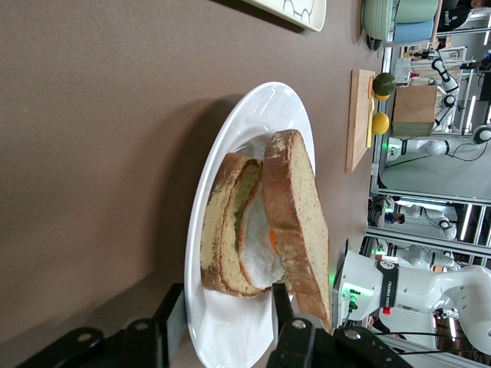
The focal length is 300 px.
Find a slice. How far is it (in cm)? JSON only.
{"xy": [292, 202], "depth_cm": 17.8}
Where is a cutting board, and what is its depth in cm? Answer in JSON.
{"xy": [362, 78], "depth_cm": 70.1}
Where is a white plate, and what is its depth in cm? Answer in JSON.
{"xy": [231, 327], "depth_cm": 22.5}
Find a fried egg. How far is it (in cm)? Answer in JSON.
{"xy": [261, 267], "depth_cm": 22.6}
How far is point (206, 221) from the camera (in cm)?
18.4
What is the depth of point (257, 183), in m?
0.22
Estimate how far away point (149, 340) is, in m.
0.11
